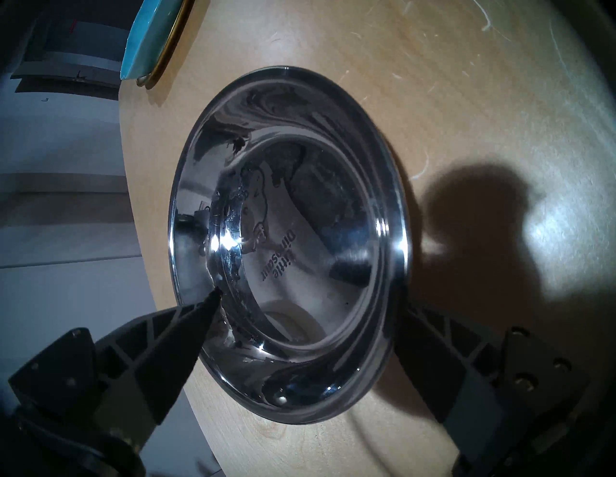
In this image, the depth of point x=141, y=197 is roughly 382 mm.
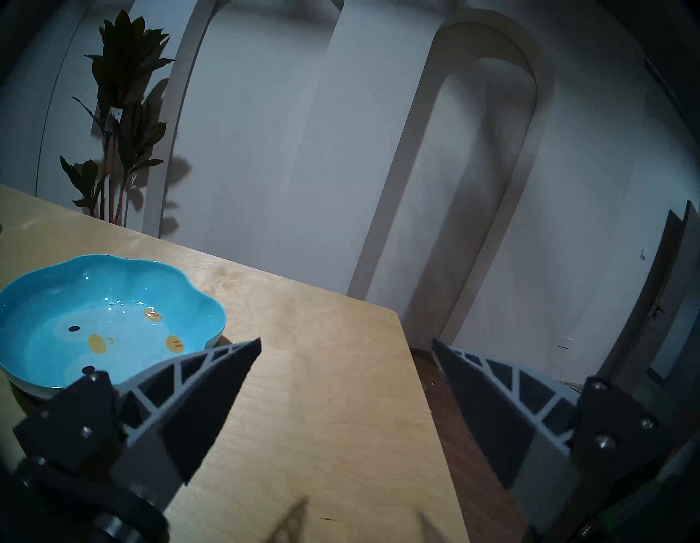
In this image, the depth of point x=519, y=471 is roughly 63 mm.
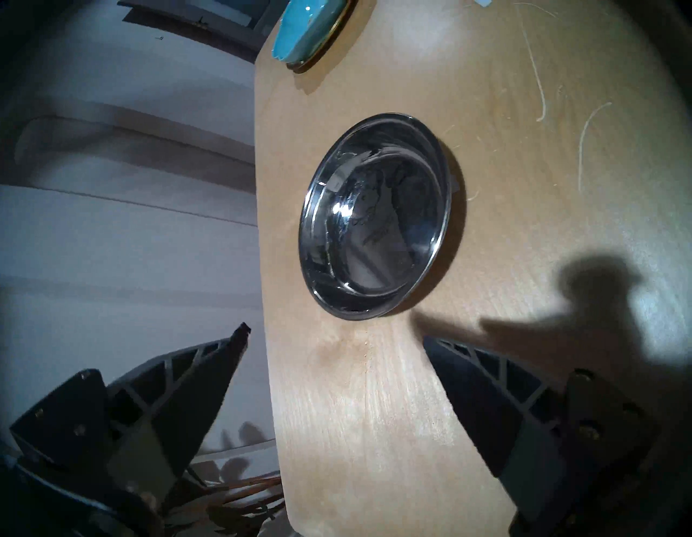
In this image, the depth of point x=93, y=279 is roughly 1030 mm.
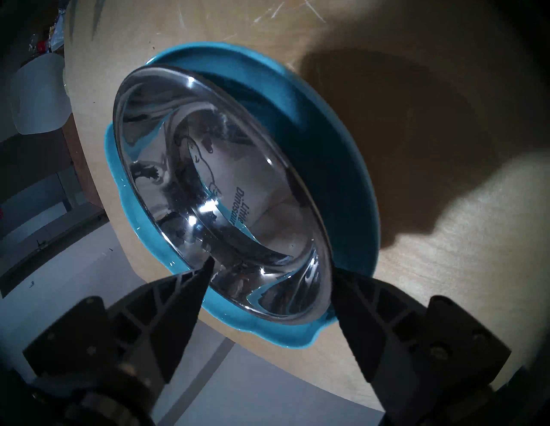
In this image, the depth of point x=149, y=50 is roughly 156 mm.
